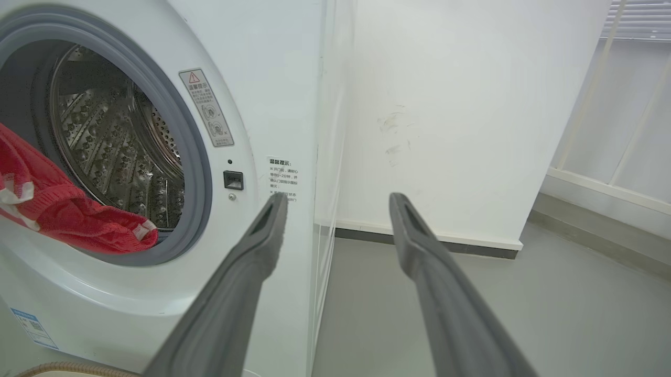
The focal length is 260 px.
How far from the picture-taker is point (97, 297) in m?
0.406

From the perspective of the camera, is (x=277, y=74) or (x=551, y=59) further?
(x=551, y=59)

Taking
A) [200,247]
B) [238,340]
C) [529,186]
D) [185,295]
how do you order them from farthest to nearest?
[529,186] → [185,295] → [200,247] → [238,340]

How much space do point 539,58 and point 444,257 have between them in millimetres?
907

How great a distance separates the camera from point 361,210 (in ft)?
3.151

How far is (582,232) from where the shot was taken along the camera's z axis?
1.083 m

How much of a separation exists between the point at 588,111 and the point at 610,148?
0.190m

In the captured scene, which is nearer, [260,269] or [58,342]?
[260,269]

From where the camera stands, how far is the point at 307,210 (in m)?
0.282

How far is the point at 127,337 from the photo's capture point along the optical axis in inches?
17.05

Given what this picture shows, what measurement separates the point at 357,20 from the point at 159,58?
61.7 centimetres

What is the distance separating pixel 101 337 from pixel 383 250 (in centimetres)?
79.9

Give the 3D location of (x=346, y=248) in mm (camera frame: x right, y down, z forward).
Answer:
(47, 236, 961)

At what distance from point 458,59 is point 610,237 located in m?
1.049

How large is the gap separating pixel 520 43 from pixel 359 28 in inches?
17.49

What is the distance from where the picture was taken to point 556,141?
2.556 ft

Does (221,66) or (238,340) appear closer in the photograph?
(238,340)

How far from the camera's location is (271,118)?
0.802 feet

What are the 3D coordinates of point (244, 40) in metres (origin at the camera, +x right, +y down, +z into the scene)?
(-0.077, -0.125, 0.221)

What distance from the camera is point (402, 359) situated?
0.595m

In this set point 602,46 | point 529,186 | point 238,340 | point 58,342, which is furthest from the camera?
point 602,46

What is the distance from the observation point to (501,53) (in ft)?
2.319

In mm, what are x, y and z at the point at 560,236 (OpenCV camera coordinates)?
(1013, 229, 1122)
